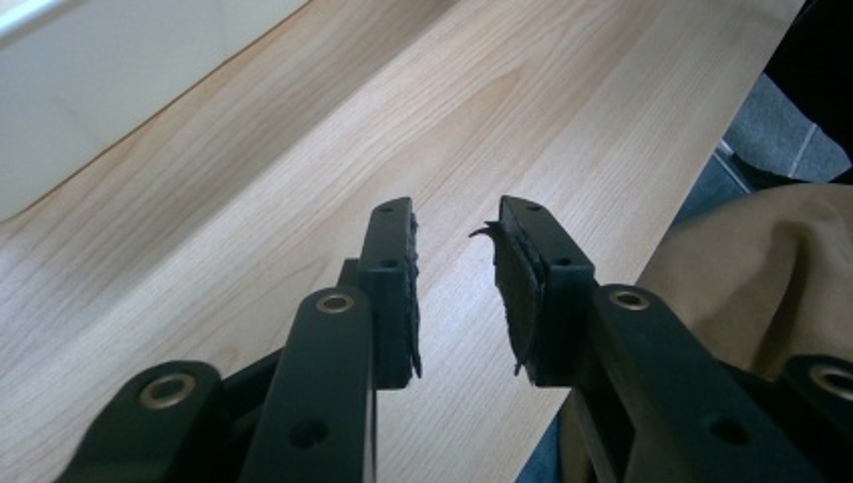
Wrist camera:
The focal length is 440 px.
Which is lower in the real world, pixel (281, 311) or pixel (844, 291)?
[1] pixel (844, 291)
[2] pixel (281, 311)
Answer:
[2] pixel (281, 311)
